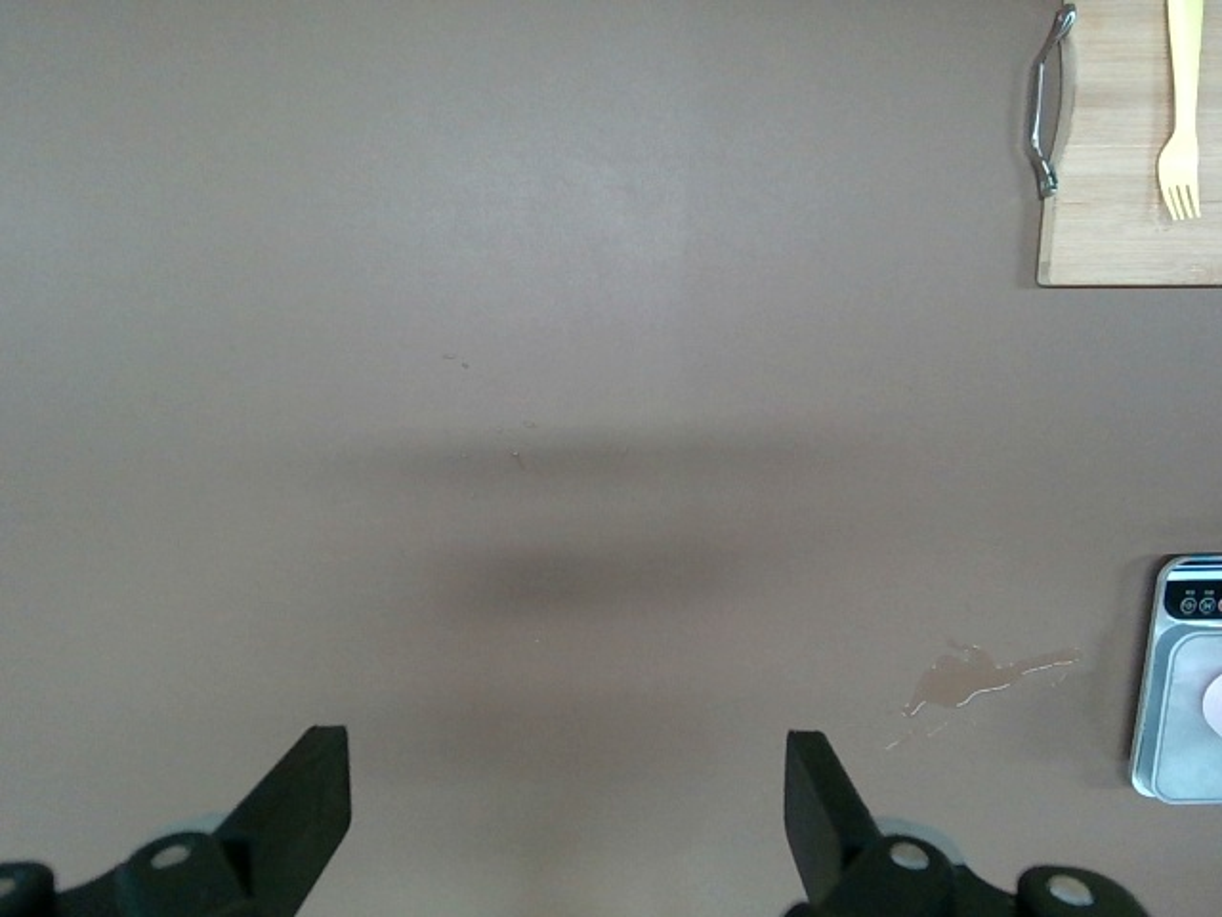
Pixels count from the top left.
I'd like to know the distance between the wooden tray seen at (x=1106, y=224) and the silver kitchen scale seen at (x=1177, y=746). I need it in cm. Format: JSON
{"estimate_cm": 39.8}
